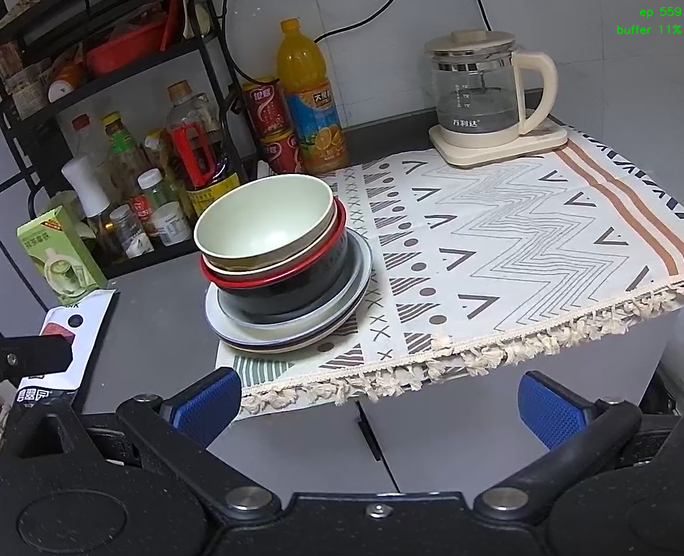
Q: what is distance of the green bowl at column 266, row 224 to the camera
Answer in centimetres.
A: Approx. 51.6cm.
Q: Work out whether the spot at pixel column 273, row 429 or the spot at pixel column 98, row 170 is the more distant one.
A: The spot at pixel column 98, row 170.
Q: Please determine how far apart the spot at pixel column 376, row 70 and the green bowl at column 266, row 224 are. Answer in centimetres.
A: Approx. 43.6cm.
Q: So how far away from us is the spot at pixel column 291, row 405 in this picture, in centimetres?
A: Approx. 45.0cm.
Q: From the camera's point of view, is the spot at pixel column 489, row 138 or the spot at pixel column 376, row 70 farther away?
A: The spot at pixel column 376, row 70.
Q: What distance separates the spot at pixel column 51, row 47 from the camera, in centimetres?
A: Approx. 60.7cm.
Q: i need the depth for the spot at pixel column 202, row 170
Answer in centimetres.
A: Approx. 63.4cm.
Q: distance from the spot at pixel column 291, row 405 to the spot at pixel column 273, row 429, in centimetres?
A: Approx. 10.7cm.
